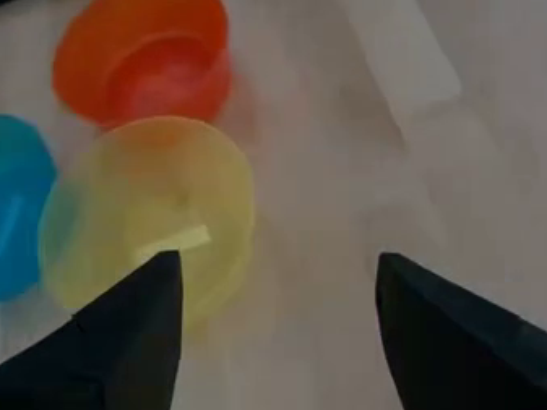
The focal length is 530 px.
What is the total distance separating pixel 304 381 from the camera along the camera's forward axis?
0.267m

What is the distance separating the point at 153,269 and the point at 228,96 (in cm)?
27.1

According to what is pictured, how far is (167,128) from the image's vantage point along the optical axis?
0.982 feet

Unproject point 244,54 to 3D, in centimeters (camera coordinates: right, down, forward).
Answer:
(-2.1, -10.5, 36.6)

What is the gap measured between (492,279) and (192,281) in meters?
0.156

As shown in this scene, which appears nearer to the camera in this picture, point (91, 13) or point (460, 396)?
point (460, 396)

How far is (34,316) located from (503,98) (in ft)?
0.998

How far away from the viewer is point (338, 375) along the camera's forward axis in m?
0.266

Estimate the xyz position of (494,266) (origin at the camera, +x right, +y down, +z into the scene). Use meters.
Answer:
(0.109, 0.031, 0.276)

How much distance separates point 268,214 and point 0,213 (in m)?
0.185

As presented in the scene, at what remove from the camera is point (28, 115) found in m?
0.380

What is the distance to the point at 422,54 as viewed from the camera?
0.339m

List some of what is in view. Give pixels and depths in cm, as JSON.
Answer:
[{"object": "yellow bowl", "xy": [150, 211], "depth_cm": 32.0}]

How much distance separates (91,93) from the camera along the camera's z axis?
0.358 m

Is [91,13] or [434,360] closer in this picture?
[434,360]

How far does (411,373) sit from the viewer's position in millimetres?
90

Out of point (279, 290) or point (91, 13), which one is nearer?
point (279, 290)

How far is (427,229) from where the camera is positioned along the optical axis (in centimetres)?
29.0
